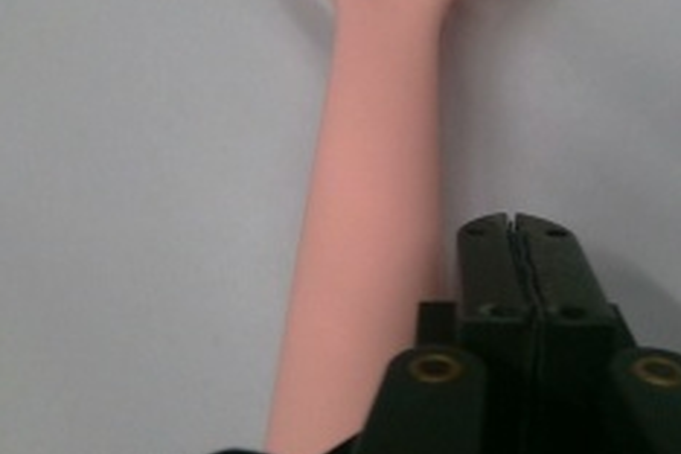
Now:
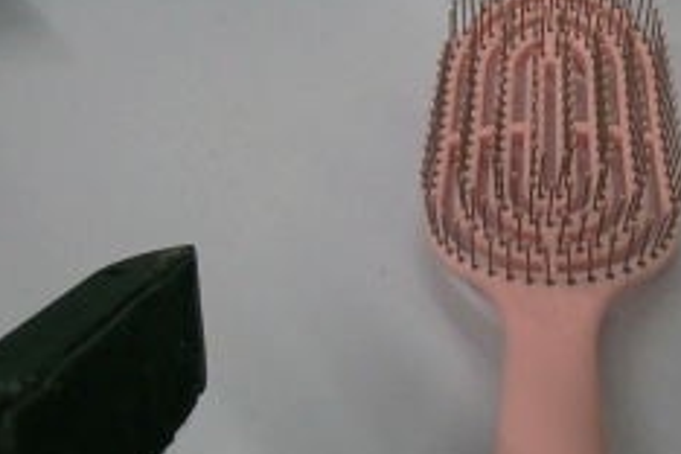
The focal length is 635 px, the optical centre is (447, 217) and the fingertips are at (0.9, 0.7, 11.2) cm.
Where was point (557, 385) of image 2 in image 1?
[387, 68]
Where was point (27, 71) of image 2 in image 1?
out of view
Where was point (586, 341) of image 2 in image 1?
[427, 23]
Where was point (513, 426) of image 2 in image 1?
[334, 111]
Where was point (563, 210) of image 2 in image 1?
out of view
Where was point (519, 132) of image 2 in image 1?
out of view
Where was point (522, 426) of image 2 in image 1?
[343, 110]
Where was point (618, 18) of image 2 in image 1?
out of view
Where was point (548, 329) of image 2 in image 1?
[383, 11]
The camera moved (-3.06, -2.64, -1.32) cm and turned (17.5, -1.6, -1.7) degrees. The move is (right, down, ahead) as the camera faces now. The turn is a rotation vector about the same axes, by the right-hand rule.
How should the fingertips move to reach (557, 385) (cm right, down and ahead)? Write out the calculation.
Same point in image 1: (387, 68)
Lens distortion: small
With the camera's turn undone = (387, 68) rotated by (-17.5, 1.6, 1.7) degrees = (408, 263)
Disparity in x = 408 - 557 = -149 px
Pixels from centre = 408 - 447 = -39 px
Depth = (focal length · move right - pixels from centre · move ahead) / disparity = (635 · (-3.06) - (-39) · (-1.32)) / (-149) = (-1943.1 - 51.48) / (-149) = -1994.58 / (-149) = 13.4 cm
Right of the camera = (x - centre x) · depth / focal length = (557 - 447) · 13.4 / 635 = 2.3 cm
Down from the camera = (y - centre y) · depth / focal length = (385 - 217) · 13.4 / 635 = 3.5 cm
Offset = (right, down, depth) - fingertips = (2.3, 3.5, 13.4) - (0.9, 0.7, 11.2) = (1.4, 2.8, 2.2) cm
Between the fingers? no
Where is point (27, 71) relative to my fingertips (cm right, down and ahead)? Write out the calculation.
Same point in image 1: out of view, so can't triangulate
Estimated depth ≈ 25.2 cm
Right of the camera ≈ -16.8 cm
Down from the camera ≈ -5.9 cm
Offset = (right, down, depth) - fingertips = (-16.8, -5.9, 25.2) - (0.9, 0.7, 11.2) = (-17.7, -6.6, 14.0) cm
Between the fingers? no
